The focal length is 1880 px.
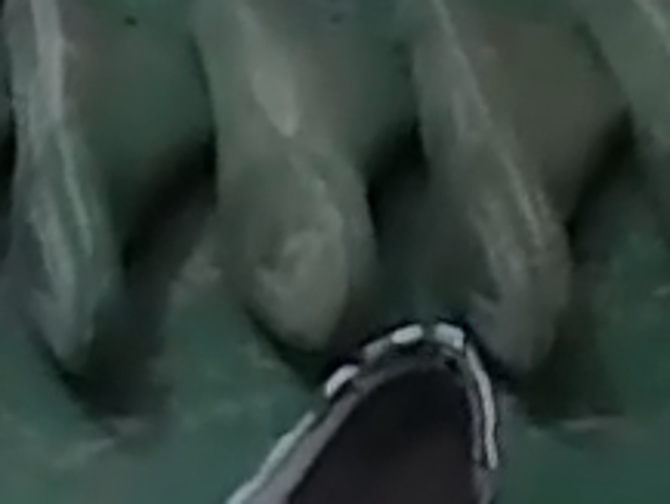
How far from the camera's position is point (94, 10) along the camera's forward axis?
2.775ft

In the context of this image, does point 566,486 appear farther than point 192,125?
No

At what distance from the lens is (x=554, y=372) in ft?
2.412

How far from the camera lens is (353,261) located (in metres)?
0.731

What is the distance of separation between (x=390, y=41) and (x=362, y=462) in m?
0.240

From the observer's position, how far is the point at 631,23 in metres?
0.845

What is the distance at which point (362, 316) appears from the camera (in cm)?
73.2

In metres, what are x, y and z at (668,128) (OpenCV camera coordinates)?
(0.142, -0.053, 0.815)

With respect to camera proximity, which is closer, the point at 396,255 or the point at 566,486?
the point at 566,486

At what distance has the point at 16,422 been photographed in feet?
2.428

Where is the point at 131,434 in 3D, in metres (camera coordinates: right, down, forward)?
(-0.080, 0.072, 0.739)

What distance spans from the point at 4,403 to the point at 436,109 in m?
0.225

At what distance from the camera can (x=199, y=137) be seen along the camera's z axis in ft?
2.746

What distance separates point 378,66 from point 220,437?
19.7 cm

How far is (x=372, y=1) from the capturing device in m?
0.888

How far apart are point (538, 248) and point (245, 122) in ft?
0.462

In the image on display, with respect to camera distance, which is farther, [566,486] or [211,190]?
[211,190]

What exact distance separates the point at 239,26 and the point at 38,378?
0.606 feet

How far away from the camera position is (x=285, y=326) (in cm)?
74.6

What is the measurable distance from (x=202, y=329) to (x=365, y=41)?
0.163 metres

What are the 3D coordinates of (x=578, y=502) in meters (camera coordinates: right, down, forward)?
(0.094, 0.097, 0.728)
